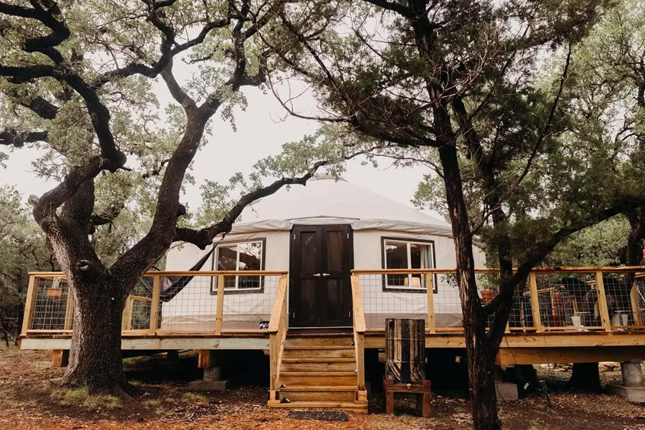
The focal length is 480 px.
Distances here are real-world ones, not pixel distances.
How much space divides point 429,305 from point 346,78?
3897mm

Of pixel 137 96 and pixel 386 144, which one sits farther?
pixel 137 96

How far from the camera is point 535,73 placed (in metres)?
4.71

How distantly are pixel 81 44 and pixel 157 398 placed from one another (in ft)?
16.3

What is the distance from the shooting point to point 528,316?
892 centimetres

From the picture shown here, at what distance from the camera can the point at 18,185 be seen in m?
17.5

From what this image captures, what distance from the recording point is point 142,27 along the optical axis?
24.0ft

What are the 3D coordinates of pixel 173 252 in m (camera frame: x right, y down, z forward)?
(-3.07, 0.77, 9.92)

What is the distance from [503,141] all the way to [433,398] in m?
3.95

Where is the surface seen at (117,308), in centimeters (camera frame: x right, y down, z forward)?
(-283, 129, 662)

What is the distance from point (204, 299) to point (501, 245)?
612cm

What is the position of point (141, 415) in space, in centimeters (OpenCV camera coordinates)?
(-210, 232, 558)

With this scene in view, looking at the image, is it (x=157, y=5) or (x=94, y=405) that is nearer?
(x=94, y=405)

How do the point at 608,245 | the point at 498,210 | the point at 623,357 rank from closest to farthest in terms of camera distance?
the point at 498,210 < the point at 623,357 < the point at 608,245

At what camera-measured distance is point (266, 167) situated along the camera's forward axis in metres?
8.52

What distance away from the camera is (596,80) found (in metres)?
11.2

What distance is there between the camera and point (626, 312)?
27.6 feet

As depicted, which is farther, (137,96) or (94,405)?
(137,96)

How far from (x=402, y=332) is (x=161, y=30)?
5.40 meters

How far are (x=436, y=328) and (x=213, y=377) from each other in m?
3.47

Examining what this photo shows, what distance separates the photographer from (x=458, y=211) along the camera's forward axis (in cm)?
448

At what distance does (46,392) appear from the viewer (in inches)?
242

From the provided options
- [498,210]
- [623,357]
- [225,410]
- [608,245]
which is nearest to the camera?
[498,210]
